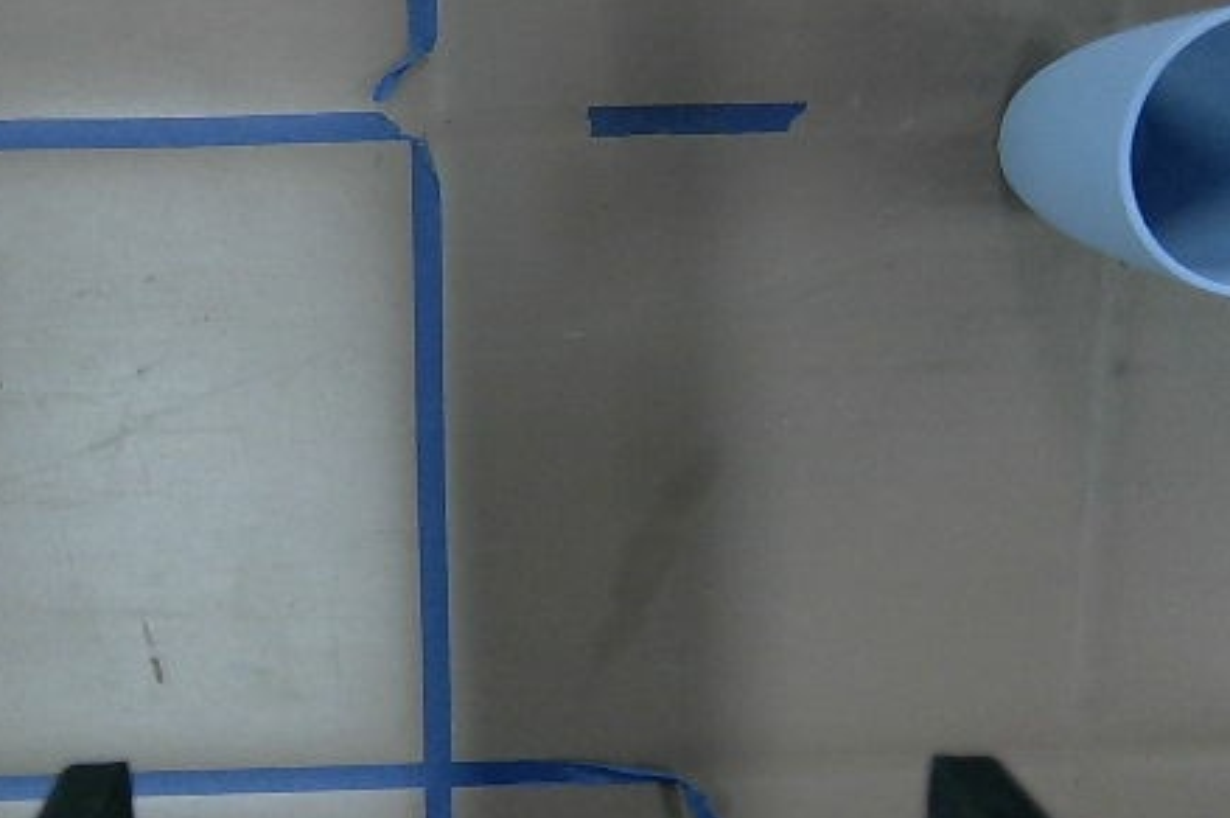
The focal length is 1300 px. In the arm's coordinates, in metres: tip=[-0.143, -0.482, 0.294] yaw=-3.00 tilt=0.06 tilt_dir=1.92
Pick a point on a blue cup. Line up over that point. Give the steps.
Blue cup: at (1166, 147)
Spot straight below the gripper: (461, 332)
Error right in the image ≈ 0.238 m
Error up in the image ≈ 0.063 m
Image right, in the arm's axes = (cos(yaw), sin(yaw)) = (cos(-3.00), sin(-3.00)) = (-0.990, -0.141)
Image up, in the arm's axes = (-sin(yaw), cos(yaw)) = (0.141, -0.990)
Move = error right · image right + error up · image up = 0.238 · (-0.990, -0.141) + 0.063 · (0.141, -0.990) = (-0.227, -0.096) m
Target = tip + move = (-0.143, -0.482) + (-0.227, -0.096) = (-0.370, -0.578) m
Distance to move = √((-0.227)² + (-0.096)²) = 0.246 m
Lined up before the move (within 0.02 m)? 0.246 ≥ 0.02, so no
